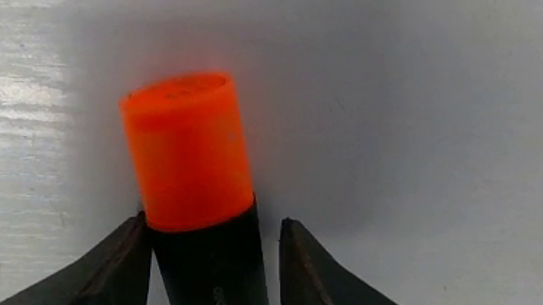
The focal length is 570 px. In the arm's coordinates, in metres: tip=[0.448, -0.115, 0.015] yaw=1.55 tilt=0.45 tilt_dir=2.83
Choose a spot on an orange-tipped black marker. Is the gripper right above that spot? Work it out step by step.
Orange-tipped black marker: at (184, 126)
Going straight down, the gripper lands at: (215, 229)
Error right in the image ≈ -0.008 m
Error up in the image ≈ 0.036 m
Image right, in the arm's axes = (cos(yaw), sin(yaw)) = (cos(1.55), sin(1.55)) = (0.021, 1.000)
Image up, in the arm's axes = (-sin(yaw), cos(yaw)) = (-1.000, 0.021)
Move = error right × image right + error up × image up = -0.008 × (0.021, 1.000) + 0.036 × (-1.000, 0.021) = (-0.036, -0.007) m
Goal = tip + move = (0.448, -0.115) + (-0.036, -0.007) = (0.412, -0.122) m
Distance to move = √((-0.036)² + (-0.007)²) = 0.037 m
Lined up (within 0.02 m)? 0.037 ≥ 0.02, so no
